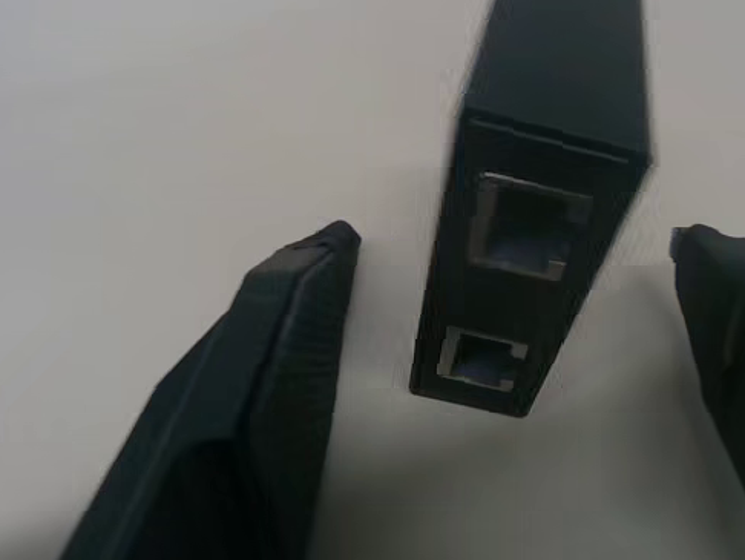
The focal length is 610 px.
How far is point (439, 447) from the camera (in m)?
0.087
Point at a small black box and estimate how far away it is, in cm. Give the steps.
Position in the image: (551, 155)
Endpoints: (450, 156), (634, 198)
Size in pixels = √((634 − 450)² + (198 − 156)²) = 189 px
Real size ≈ 1.9 cm
Depth = focal length × real size / size in pixels = 610 × 1.9 / 189 = 6.1 cm
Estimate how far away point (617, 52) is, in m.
0.071
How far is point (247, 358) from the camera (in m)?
0.062
